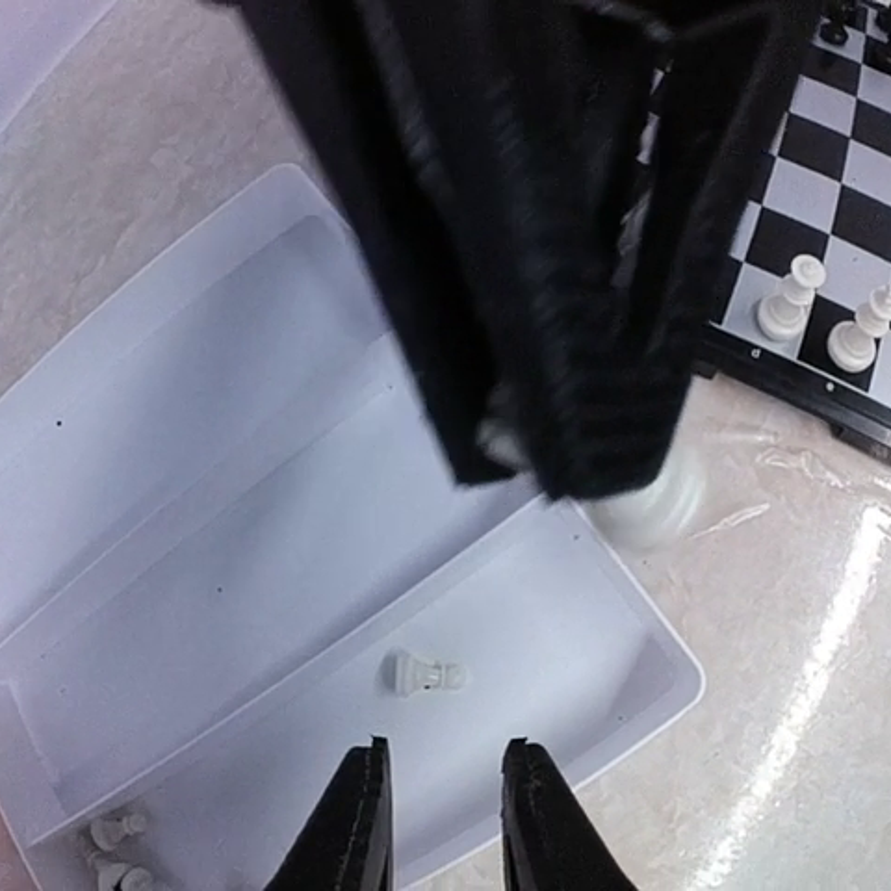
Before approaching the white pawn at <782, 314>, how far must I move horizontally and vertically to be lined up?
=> 12.5 centimetres right, 3.7 centimetres up
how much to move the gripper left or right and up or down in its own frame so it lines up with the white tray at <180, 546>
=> 10.8 centimetres left, 6.4 centimetres down
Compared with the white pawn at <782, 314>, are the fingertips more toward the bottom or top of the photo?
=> Bottom
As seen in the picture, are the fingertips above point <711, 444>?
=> No
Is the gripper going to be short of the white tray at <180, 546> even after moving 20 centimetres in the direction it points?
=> No
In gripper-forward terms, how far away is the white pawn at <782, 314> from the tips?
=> 14.9 centimetres
